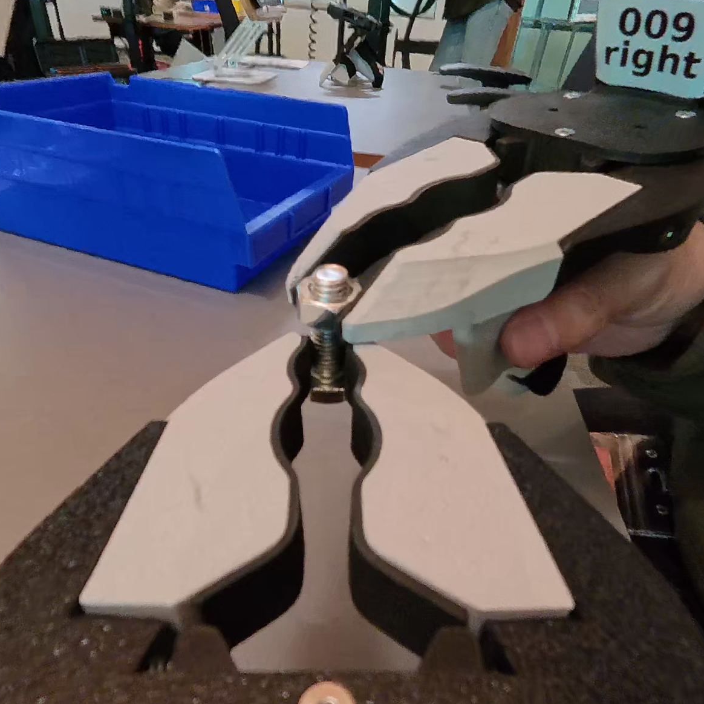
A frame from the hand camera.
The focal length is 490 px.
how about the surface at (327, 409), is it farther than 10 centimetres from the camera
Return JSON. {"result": true}
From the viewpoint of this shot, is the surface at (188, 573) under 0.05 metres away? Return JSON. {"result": false}
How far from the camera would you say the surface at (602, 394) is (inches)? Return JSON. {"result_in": 14.3}
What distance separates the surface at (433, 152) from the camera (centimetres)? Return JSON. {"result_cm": 17.2}
